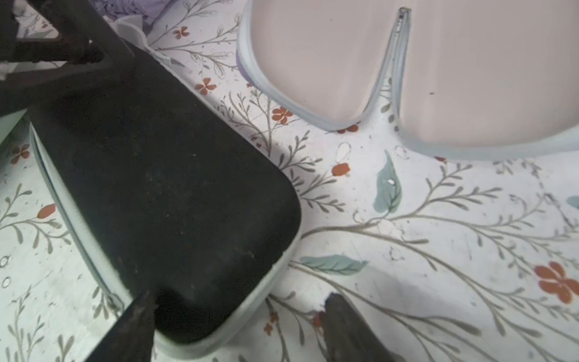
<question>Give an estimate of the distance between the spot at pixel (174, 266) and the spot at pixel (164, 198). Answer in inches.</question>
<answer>That's roughly 1.0 in.</answer>
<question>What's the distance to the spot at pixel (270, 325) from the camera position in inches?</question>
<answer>The depth is 5.3 in.</answer>
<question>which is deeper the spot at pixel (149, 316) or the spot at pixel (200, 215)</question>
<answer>The spot at pixel (200, 215).</answer>
